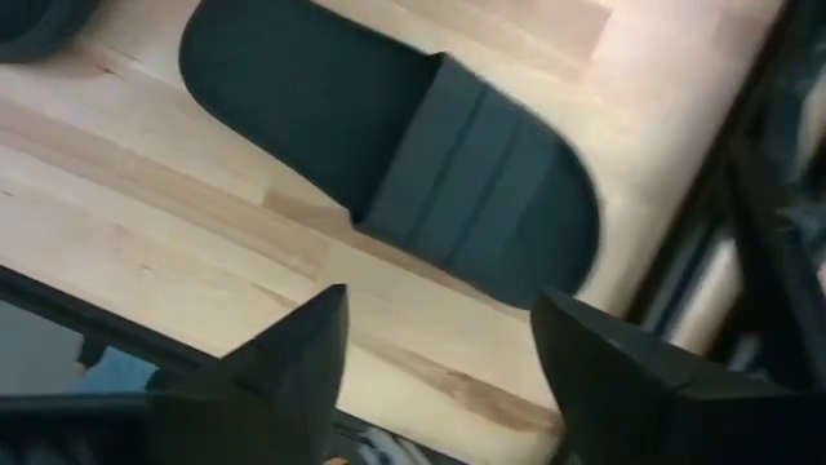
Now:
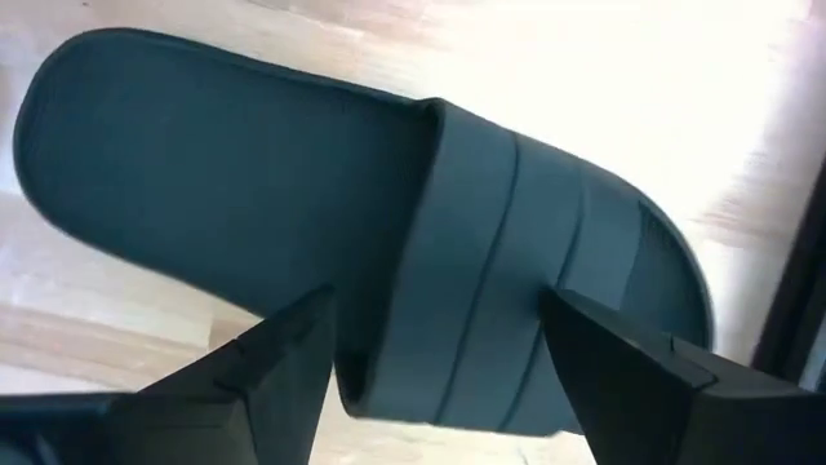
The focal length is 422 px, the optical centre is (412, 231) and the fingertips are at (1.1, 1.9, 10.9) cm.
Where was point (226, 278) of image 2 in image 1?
[290, 149]
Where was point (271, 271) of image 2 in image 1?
[321, 149]
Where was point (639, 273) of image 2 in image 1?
[550, 185]
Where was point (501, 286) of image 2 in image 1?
[458, 171]
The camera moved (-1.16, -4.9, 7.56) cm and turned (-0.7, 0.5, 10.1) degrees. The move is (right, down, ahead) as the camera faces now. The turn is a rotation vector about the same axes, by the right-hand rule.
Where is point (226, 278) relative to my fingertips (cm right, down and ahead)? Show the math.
In image 1: (290, 149)
Lens distortion: small
With the camera's turn undone = (290, 149) rotated by (0.7, -0.5, -10.1) degrees = (273, 167)
Shift in y = 167 - 278 = -111 px
Pixels from centre = 167 - 231 = -64 px
Depth = (focal length * move down - pixels from centre * move ahead) / shift = (422 * (-4.9) - (-64) * 7.56) / (-111) = (-2067.8 - (-483.84)) / (-111) = -1583.96 / (-111) = 14.3 cm
Right of the camera = (x - centre x) * depth / focal length = (226 - 412) * 14.3 / 422 = -6.3 cm
Down from the camera = (y - centre y) * depth / focal length = (278 - 231) * 14.3 / 422 = 1.6 cm
Offset = (right, down, depth) - fingertips = (-6.3, 1.6, 14.3) - (1.1, 1.9, 10.9) = (-7.4, -0.3, 3.4) cm
Between the fingers? no
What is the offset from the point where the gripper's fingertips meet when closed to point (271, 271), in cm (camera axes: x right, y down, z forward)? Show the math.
In image 1: (321, 149)
Lens distortion: small
With the camera's turn undone = (321, 149) rotated by (0.7, -0.5, -10.1) degrees = (303, 161)
Shift in y = 161 - 271 = -110 px
Pixels from centre = 161 - 231 = -70 px
Depth = (focal length * move down - pixels from centre * move ahead) / shift = (422 * (-4.9) - (-70) * 7.56) / (-110) = (-2067.8 - (-529.2)) / (-110) = -1538.6 / (-110) = 14.0 cm
Right of the camera = (x - centre x) * depth / focal length = (271 - 412) * 14.0 / 422 = -4.7 cm
Down from the camera = (y - centre y) * depth / focal length = (271 - 231) * 14.0 / 422 = 1.3 cm
Offset = (right, down, depth) - fingertips = (-4.7, 1.3, 14.0) - (1.1, 1.9, 10.9) = (-5.8, -0.6, 3.1) cm
Between the fingers? no
